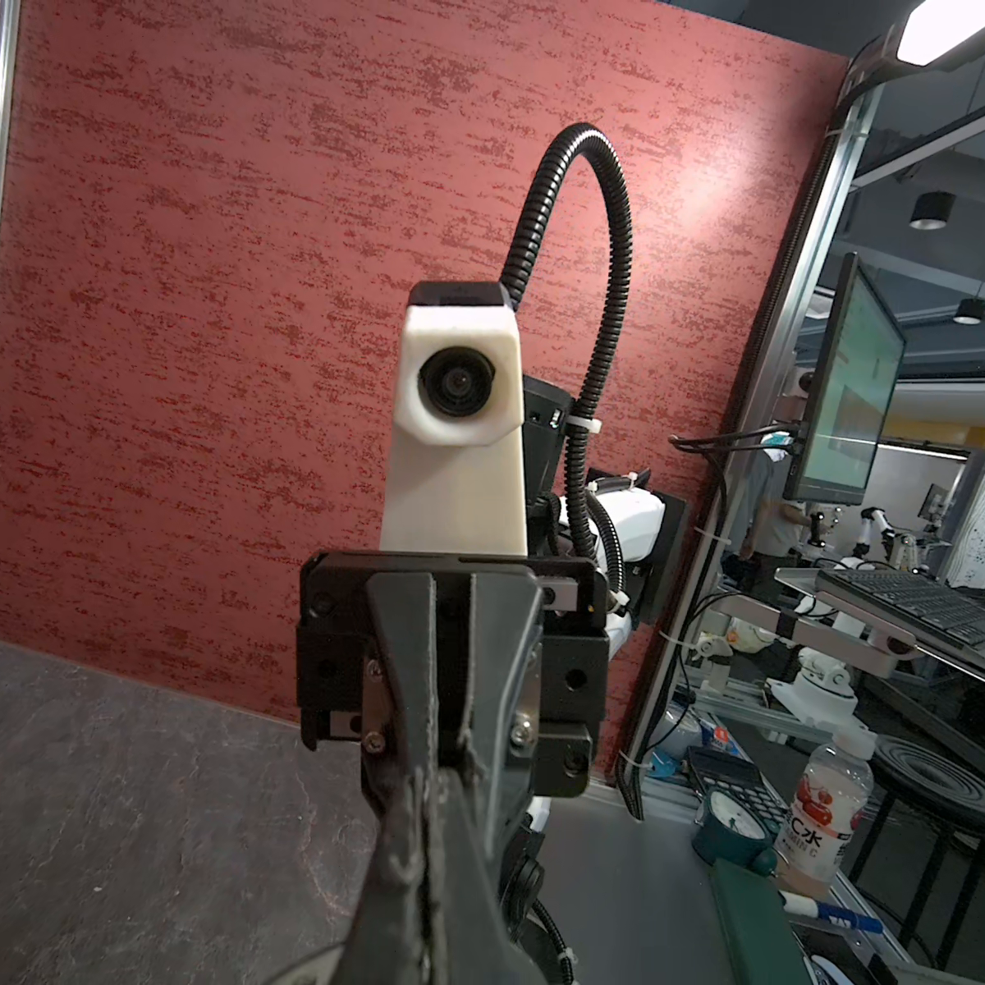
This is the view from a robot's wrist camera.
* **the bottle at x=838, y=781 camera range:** 672 mm.
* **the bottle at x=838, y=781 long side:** 207 mm.
